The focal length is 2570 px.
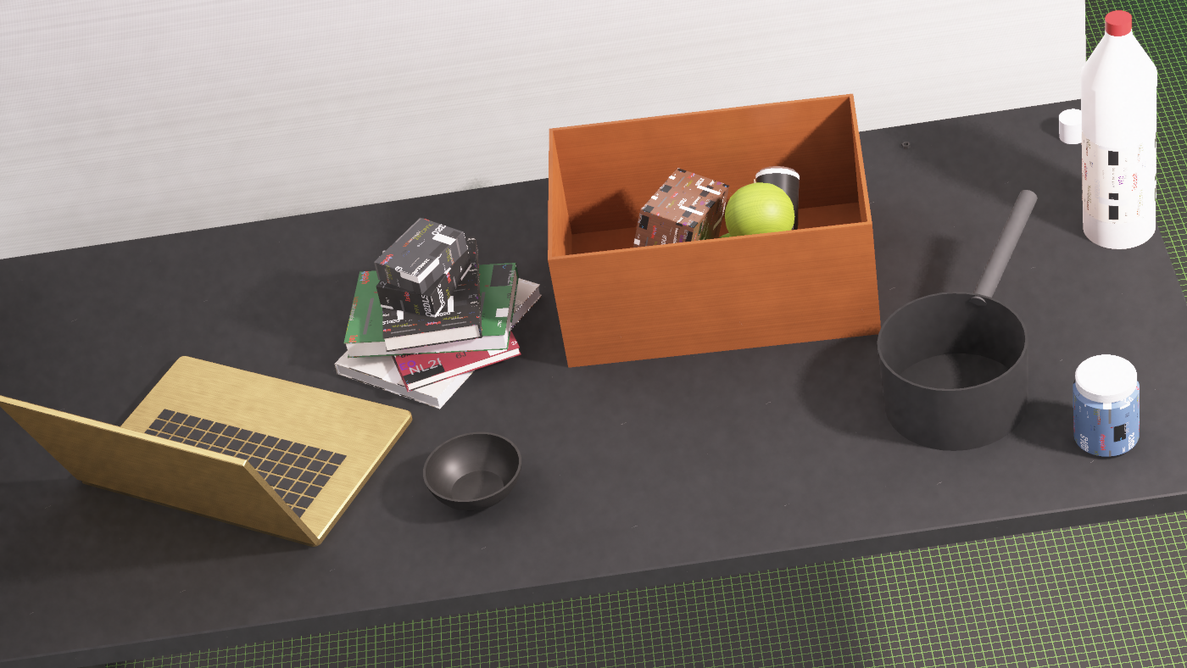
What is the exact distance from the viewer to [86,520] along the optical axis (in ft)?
9.935

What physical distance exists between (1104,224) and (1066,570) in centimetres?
80.6

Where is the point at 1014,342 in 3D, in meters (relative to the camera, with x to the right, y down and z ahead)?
(0.486, 0.009, 2.964)

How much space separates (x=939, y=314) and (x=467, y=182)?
897 mm

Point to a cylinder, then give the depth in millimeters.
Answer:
(1070, 126), 3295 millimeters

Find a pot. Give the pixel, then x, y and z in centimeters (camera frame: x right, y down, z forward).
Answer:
(959, 358), at (43.2, 2.9, 302.8)

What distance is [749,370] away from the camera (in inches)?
120.78

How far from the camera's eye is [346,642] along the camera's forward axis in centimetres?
385.6

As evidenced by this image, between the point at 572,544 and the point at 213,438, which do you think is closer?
the point at 572,544

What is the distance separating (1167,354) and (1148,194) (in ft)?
0.733

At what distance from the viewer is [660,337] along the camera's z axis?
3.087 meters

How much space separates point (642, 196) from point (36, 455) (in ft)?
2.690

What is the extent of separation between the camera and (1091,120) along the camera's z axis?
3.039 metres

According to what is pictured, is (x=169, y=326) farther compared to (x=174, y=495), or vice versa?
(x=169, y=326)

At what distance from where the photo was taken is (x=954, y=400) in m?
2.864

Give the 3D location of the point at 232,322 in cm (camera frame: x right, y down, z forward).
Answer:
(-46.0, -1.5, 327.1)

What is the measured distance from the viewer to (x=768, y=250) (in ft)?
9.842

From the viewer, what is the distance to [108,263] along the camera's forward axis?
3400mm

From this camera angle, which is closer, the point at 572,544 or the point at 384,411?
the point at 572,544
